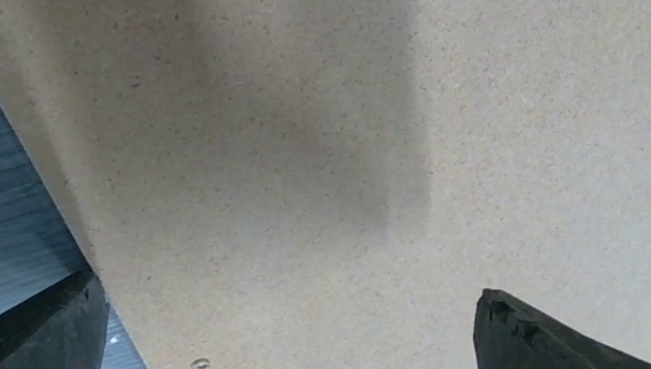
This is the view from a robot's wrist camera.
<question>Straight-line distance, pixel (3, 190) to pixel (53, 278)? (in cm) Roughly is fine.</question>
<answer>3</answer>
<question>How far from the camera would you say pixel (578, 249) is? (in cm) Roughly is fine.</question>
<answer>21</answer>
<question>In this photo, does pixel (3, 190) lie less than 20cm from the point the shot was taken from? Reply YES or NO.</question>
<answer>YES</answer>
